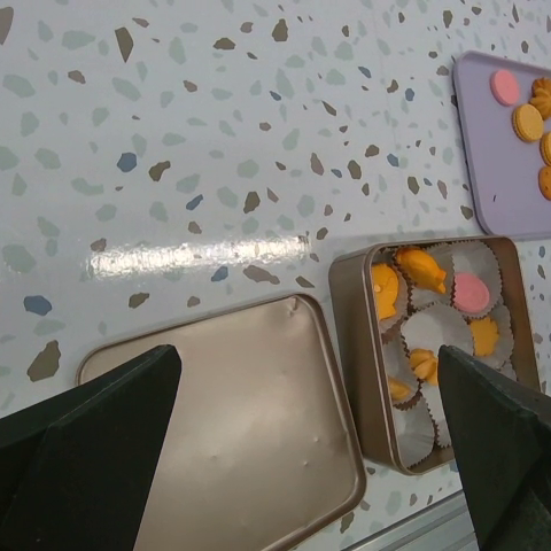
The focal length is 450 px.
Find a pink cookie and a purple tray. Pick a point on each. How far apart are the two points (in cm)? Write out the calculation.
Pink cookie: at (503, 83), depth ~ 53.7 cm
Purple tray: at (503, 163), depth ~ 52.7 cm
Difference in the image plane ~ 10.0 cm
Depth difference = 53.7 - 52.7 = 1.0 cm
Straight-line distance = sqrt(difference in the image plane**2 + depth difference**2) = sqrt(10.0**2 + 1.0**2) = 10.0 cm
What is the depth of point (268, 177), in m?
0.37
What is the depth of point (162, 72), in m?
0.34
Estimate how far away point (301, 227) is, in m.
0.38
